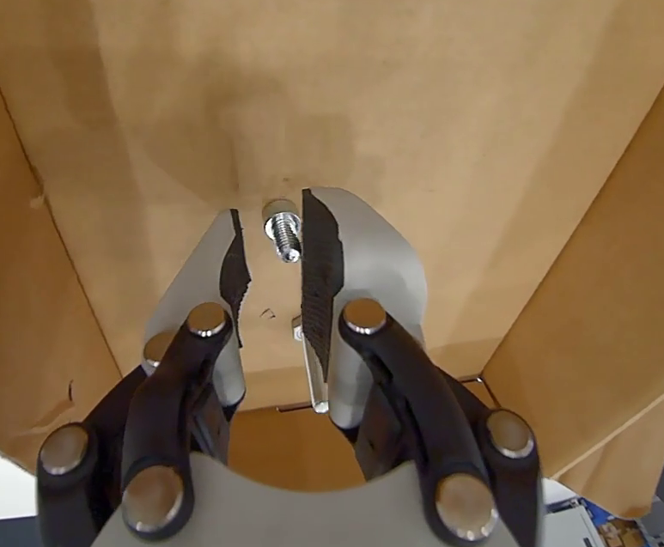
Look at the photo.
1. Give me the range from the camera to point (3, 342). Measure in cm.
9.6cm
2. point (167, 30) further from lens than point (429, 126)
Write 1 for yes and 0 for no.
0
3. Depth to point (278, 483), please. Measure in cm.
22.1cm
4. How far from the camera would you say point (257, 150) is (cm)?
12.0cm
